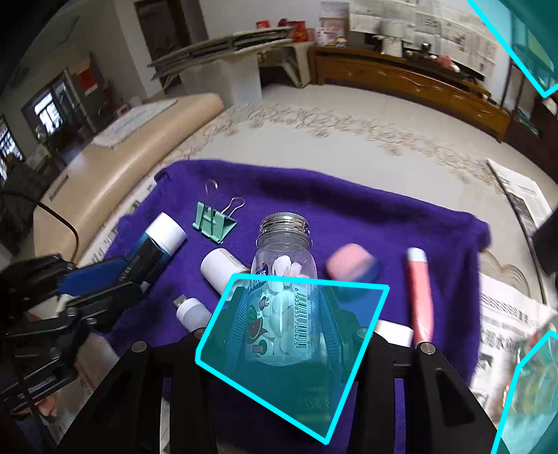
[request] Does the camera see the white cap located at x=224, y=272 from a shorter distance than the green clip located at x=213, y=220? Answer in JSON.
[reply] {"result": true}
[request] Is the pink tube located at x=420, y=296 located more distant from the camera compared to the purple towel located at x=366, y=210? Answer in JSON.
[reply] {"result": false}
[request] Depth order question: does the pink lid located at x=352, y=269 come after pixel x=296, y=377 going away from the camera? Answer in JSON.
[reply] {"result": true}
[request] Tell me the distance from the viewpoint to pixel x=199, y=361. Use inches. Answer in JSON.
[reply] {"result_in": 2.5}
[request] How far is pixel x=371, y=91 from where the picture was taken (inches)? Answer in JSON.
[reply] {"result_in": 53.6}
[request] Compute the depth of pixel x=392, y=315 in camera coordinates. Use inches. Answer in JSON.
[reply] {"result_in": 5.3}
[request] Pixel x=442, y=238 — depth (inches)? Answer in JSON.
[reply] {"result_in": 5.7}
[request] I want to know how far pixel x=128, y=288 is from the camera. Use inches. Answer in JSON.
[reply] {"result_in": 3.9}
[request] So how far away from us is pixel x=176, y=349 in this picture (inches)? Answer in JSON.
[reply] {"result_in": 2.9}
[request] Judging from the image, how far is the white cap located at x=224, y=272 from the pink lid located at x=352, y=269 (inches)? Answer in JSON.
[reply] {"result_in": 3.5}
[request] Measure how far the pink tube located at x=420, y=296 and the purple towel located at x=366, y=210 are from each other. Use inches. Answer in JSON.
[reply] {"result_in": 3.3}
